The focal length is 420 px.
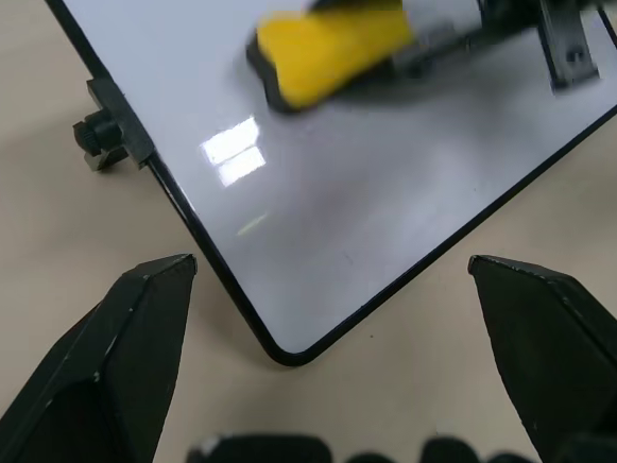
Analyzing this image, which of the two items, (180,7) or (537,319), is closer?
(537,319)

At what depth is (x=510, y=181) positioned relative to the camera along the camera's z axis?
21.3 cm

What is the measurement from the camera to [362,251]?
178 mm

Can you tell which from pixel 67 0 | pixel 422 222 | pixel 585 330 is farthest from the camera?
pixel 422 222

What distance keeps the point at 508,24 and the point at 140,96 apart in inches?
5.88

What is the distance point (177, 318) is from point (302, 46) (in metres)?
0.112

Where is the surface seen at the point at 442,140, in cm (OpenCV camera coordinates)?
(6.3, -4.3, 19.9)

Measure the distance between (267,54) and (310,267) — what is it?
0.082 meters

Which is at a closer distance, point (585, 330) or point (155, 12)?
point (585, 330)

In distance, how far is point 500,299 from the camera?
92 millimetres

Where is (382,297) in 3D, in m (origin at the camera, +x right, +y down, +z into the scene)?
(0.031, 0.028, 0.179)

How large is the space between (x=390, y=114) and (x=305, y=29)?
56 mm

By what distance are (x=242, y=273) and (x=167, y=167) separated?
48mm

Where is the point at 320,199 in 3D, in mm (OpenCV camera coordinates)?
(5, -13, 174)

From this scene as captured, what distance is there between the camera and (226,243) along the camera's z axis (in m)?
0.158

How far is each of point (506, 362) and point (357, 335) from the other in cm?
9.5

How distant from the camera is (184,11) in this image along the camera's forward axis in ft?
0.528

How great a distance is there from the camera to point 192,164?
15.7 centimetres

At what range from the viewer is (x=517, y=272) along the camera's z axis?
0.279 ft

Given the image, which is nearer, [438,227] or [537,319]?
[537,319]

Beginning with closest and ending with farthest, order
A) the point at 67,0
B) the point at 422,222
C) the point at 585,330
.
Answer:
the point at 585,330 → the point at 67,0 → the point at 422,222

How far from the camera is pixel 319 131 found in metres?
0.177

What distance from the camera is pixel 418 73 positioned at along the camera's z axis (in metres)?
0.179
